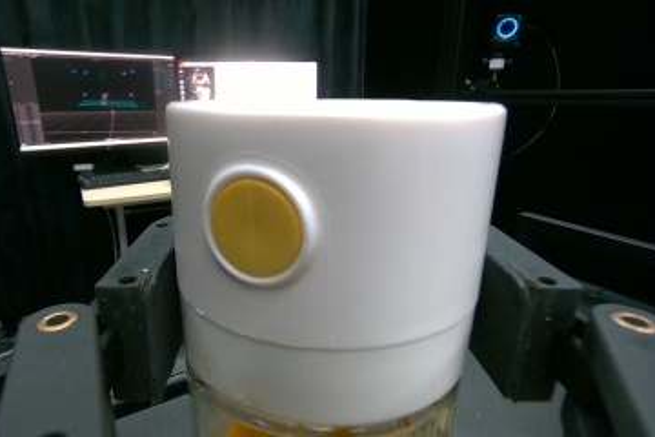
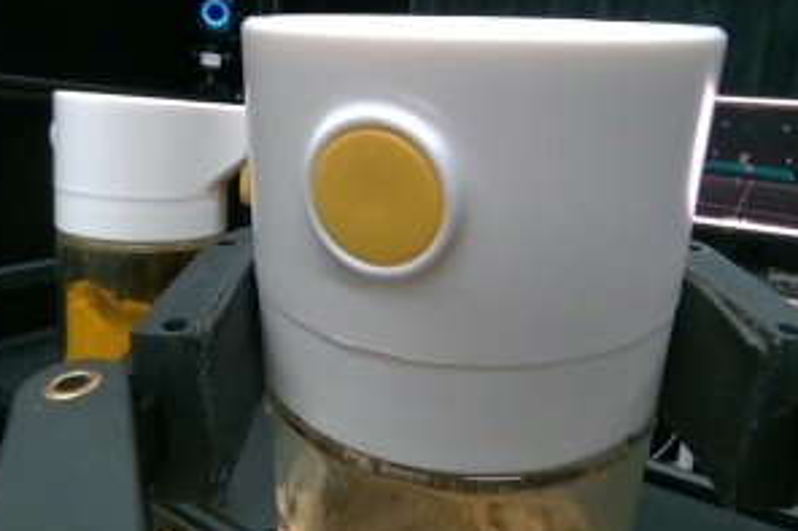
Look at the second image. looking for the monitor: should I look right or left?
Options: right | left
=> right
